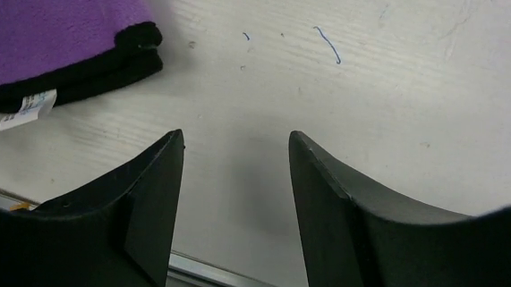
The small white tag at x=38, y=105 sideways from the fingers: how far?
left by 10.2 cm
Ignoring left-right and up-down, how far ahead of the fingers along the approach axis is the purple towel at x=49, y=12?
7.6 cm
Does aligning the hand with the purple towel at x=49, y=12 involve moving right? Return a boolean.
false
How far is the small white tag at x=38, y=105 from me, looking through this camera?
17.9 cm
